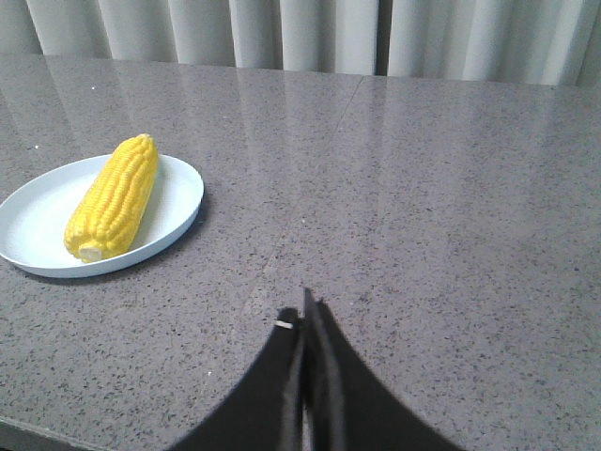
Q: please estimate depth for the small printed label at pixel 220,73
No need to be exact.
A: The camera can't see the small printed label from here.
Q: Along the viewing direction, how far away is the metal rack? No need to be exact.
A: I'd need a view that shows the metal rack, and this one doesn't.
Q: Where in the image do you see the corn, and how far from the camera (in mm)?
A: 113,195, 391 mm
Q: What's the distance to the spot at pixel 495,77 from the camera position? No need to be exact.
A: Approximately 717 mm
